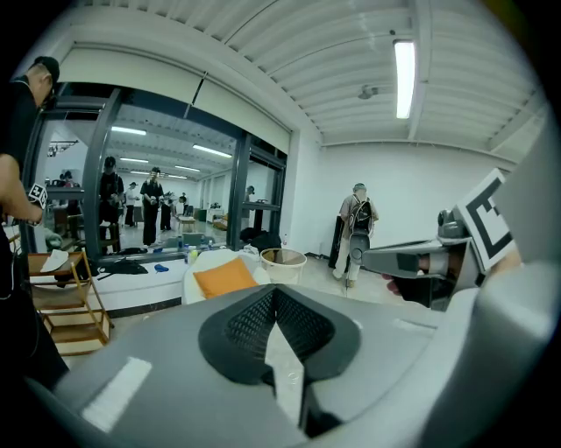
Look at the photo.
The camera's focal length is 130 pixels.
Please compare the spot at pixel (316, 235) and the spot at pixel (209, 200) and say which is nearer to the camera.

The spot at pixel (316, 235)

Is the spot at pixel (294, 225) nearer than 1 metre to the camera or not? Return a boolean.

False

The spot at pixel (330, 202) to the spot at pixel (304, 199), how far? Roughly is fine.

Roughly 0.7 metres

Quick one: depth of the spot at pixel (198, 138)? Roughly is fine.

Roughly 3.0 metres

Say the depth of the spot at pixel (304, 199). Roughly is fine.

Roughly 2.5 metres

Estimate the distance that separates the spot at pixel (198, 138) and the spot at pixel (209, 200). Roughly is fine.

Roughly 3.0 metres

